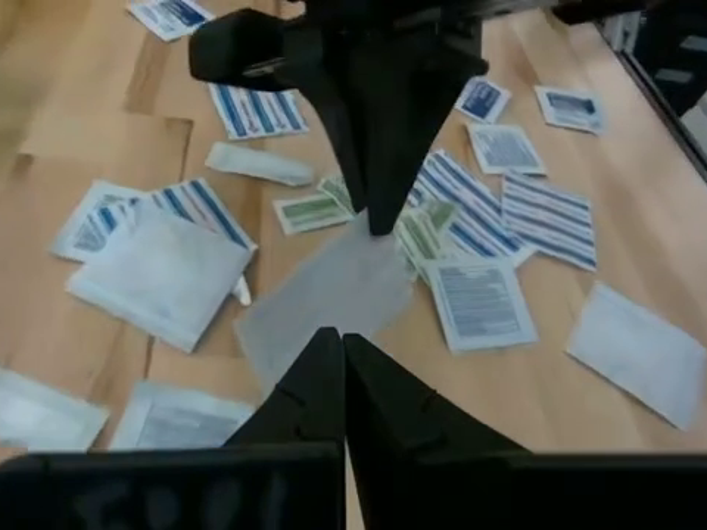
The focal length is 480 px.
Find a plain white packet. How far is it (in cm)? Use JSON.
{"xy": [159, 278], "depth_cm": 21.8}
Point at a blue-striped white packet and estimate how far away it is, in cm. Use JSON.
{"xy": [545, 214], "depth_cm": 28.9}
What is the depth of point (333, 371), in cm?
8.3
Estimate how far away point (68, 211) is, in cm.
23.5
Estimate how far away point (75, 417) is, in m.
0.180
